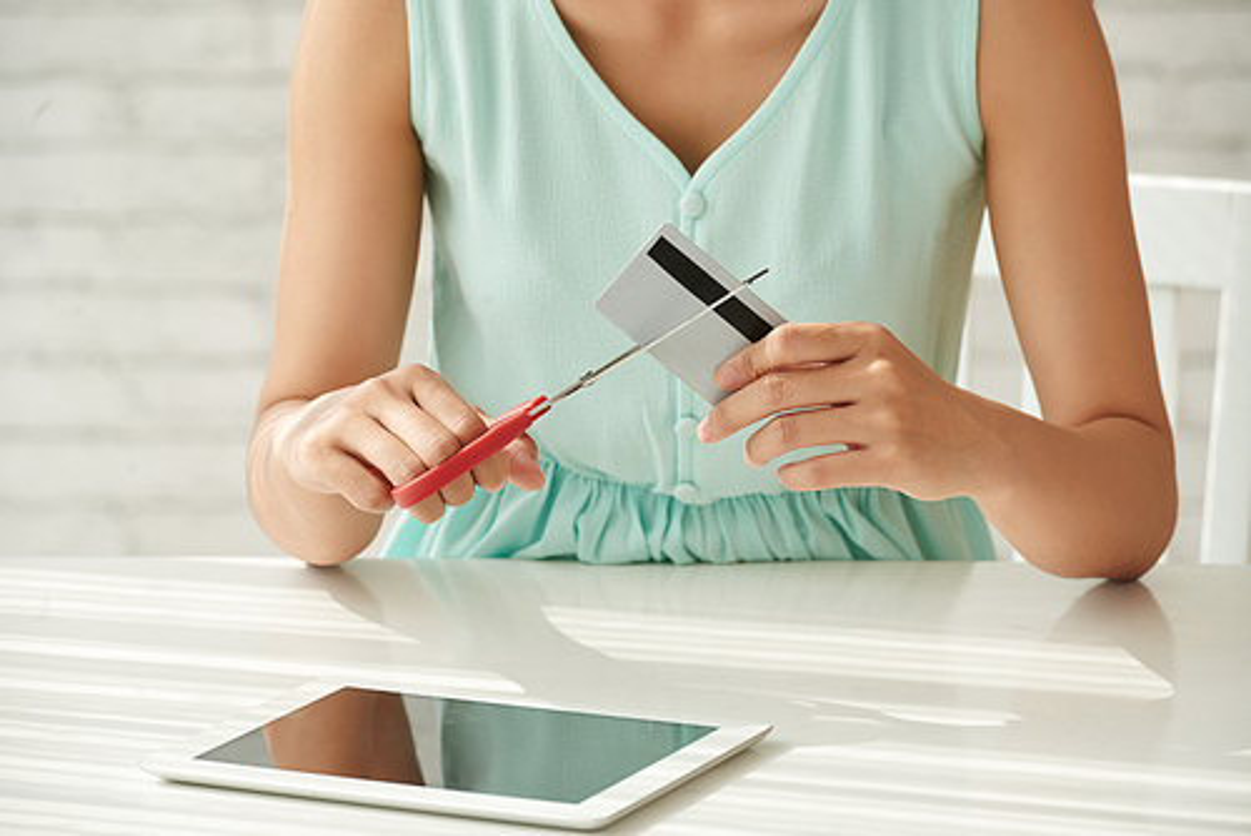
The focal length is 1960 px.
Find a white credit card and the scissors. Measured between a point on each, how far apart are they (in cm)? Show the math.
White credit card: at (681, 299), depth ≈ 86.7 cm
Scissors: at (526, 419), depth ≈ 86.8 cm
Difference across the image ≈ 8.7 cm
Depth difference = 86.8 - 86.7 = 0.1 cm
Straight-line distance = √(difference across the image² + depth difference²) = √(8.7² + 0.1²) = 8.7 cm
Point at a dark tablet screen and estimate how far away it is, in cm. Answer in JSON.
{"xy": [461, 744], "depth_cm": 75.5}
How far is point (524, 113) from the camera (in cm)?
114.2
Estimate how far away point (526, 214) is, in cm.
113.2
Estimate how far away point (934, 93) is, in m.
1.12
